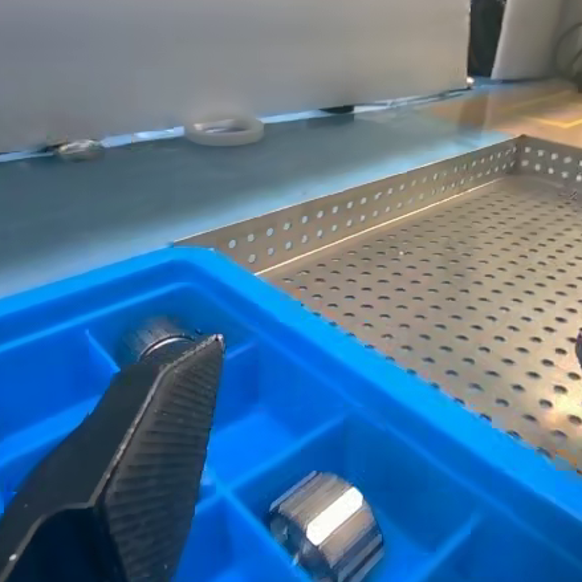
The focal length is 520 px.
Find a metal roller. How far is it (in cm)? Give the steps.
Position in the image: (321, 520)
Edge pixels: (290, 489), (369, 572)
Size in pixels = √((369 - 290)² + (572 - 489)²) = 115 px
Physical size ≈ 3.5 cm
Distance from the camera = focal length · physical size / size in pixels = 520 · 3.5 / 115 = 15.8 cm
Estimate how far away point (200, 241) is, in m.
0.320
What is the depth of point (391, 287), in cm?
34.0
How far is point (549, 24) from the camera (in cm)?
97.4
